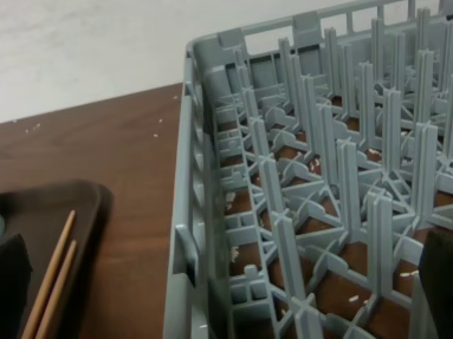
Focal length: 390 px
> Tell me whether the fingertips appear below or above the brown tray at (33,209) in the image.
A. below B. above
A
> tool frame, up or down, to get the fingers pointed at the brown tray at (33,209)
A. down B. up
A
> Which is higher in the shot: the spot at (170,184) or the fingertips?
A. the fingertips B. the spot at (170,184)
B
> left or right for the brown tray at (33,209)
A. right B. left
B
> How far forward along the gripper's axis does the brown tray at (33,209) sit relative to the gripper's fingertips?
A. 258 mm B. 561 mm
A
